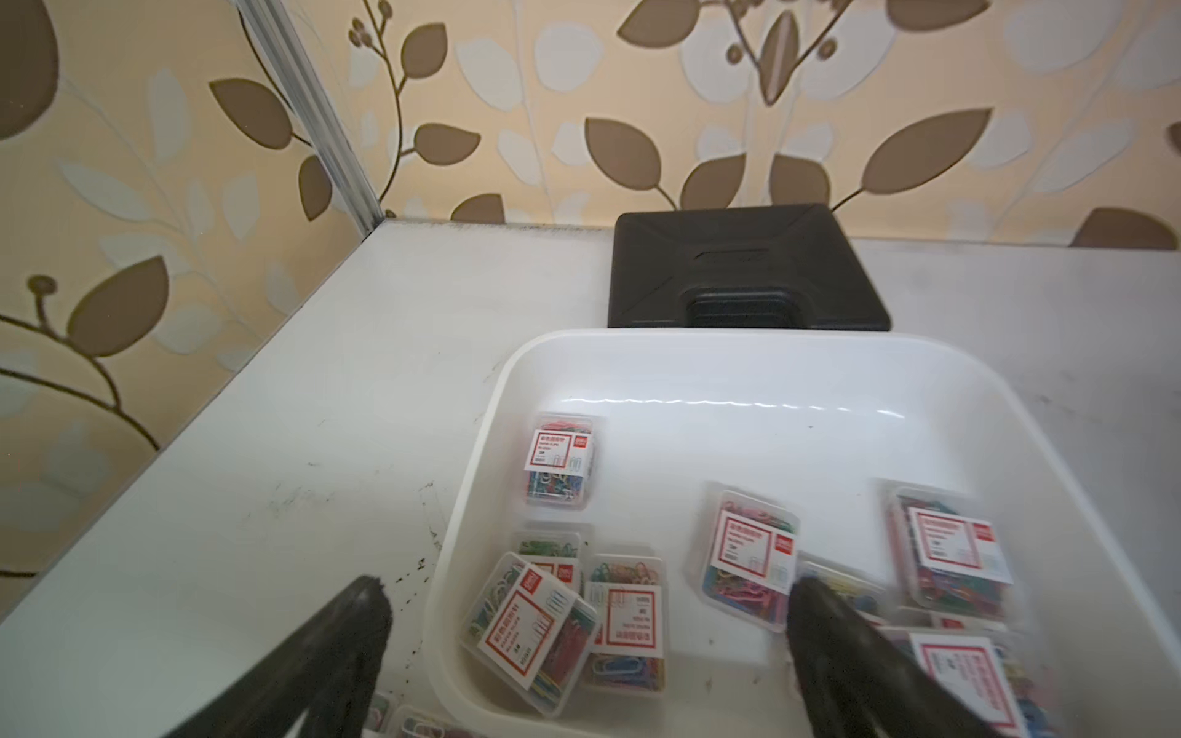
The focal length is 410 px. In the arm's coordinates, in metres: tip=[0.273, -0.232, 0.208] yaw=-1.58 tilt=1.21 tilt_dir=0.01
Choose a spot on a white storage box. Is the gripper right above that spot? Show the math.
White storage box: at (797, 416)
Going straight down, the gripper lands at: (604, 702)
Offset right in the picture ≈ 0.163 m
Offset up in the picture ≈ 0.176 m
Picture right, in the arm's axes = (cos(yaw), sin(yaw)) = (cos(-1.58), sin(-1.58)) = (-0.009, -1.000)
Picture up, in the arm's axes = (-sin(yaw), cos(yaw)) = (1.000, -0.009)
Move = offset right * picture right + offset up * picture up = 0.163 * (-0.009, -1.000) + 0.176 * (1.000, -0.009) = (0.175, -0.165) m
New position = tip + move = (0.273, -0.232) + (0.175, -0.165) = (0.448, -0.397) m
Distance to move = sqrt(0.175^2 + (-0.165)^2) = 0.241 m
Lined up (within 0.02 m)? 0.241 >= 0.02, so no
